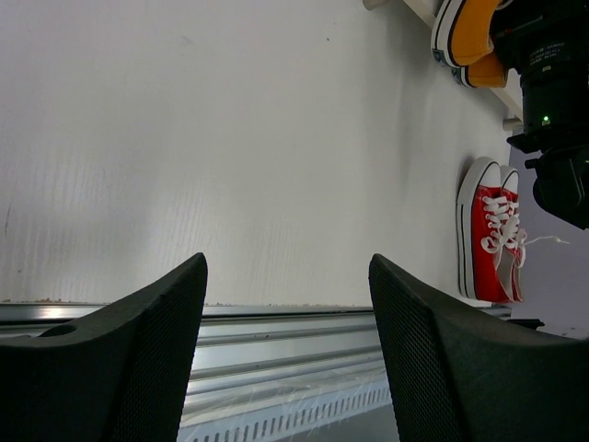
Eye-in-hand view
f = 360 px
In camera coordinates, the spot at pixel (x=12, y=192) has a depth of 227 mm.
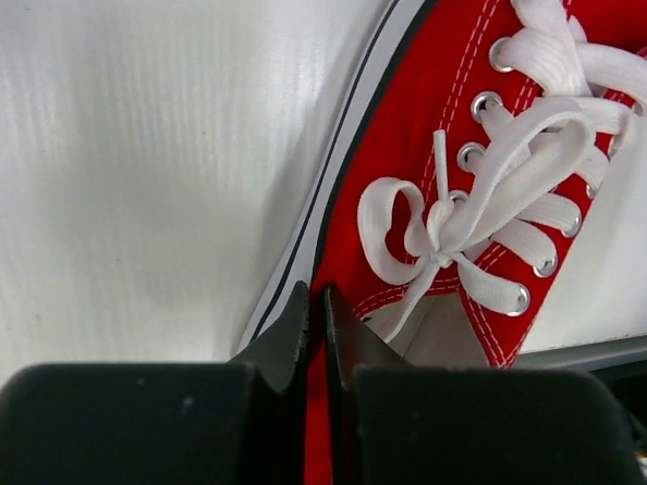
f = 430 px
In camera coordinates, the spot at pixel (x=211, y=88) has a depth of 138 mm.
